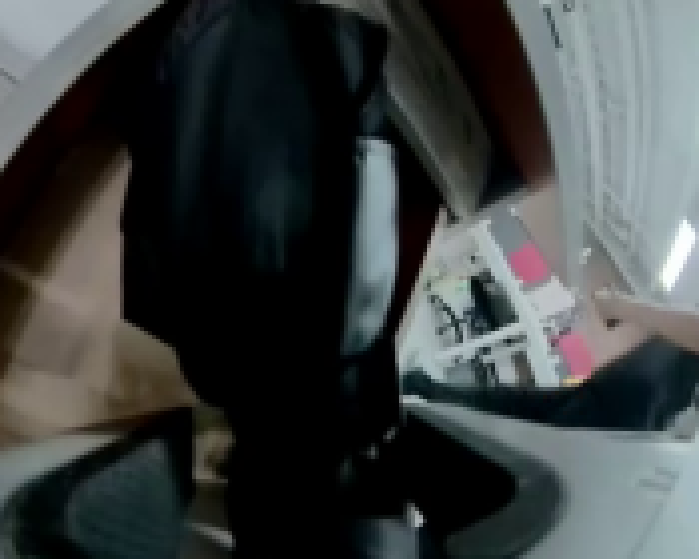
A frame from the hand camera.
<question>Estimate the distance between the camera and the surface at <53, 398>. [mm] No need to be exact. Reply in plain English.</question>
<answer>Roughly 79 mm.</answer>
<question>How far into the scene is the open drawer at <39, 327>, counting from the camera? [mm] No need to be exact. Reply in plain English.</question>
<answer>Roughly 77 mm from the viewpoint.</answer>
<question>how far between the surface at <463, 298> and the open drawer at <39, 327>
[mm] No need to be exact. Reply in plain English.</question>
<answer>3373 mm</answer>
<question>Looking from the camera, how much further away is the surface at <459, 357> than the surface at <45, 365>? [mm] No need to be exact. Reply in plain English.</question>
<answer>It's 2356 mm farther away.</answer>
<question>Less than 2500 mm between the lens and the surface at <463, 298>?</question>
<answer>no</answer>
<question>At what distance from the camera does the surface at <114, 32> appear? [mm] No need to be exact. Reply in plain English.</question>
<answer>That's 50 mm.</answer>
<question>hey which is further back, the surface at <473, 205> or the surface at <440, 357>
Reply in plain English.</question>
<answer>That's the surface at <440, 357>.</answer>
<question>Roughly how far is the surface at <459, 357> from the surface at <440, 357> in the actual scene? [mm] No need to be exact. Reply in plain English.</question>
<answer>About 198 mm.</answer>
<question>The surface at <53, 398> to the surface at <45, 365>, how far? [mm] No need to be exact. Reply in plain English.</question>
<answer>Just about 14 mm.</answer>
